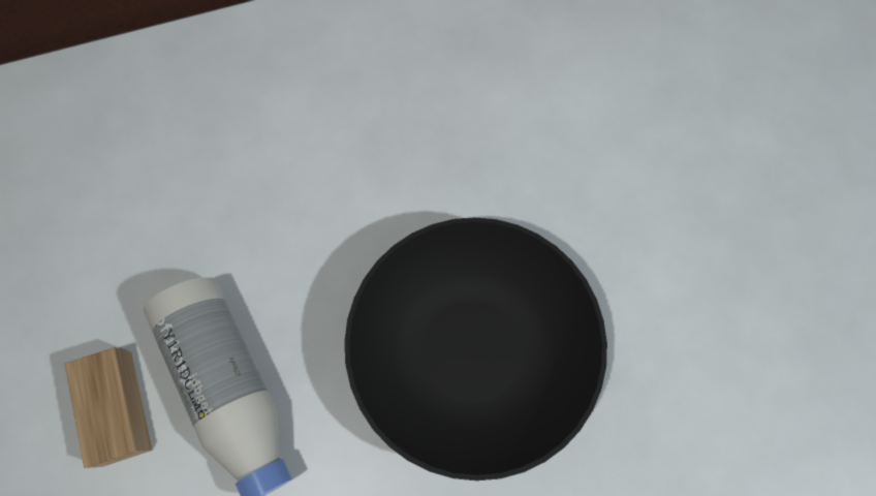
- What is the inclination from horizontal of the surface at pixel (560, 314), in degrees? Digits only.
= 46
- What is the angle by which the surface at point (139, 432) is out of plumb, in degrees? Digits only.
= 0
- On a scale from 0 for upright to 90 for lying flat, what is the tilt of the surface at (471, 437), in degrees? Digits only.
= 49
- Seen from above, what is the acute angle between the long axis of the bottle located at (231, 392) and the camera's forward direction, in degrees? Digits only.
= 28
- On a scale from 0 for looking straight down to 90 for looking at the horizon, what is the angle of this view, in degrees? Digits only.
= 15
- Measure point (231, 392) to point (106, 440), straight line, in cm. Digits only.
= 8
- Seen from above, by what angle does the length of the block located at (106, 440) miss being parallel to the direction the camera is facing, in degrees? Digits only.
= 18
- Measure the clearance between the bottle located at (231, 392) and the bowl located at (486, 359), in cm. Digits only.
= 5
